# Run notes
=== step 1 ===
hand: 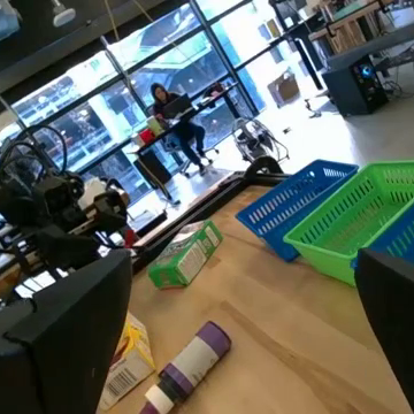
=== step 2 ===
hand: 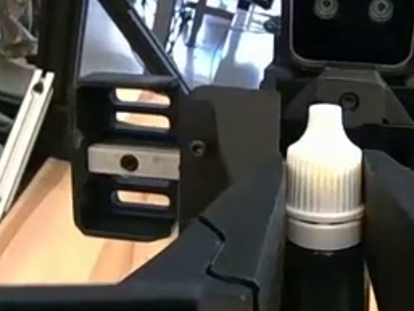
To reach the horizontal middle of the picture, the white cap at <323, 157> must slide left.
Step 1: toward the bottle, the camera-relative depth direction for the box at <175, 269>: closer
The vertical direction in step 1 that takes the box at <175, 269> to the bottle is down.
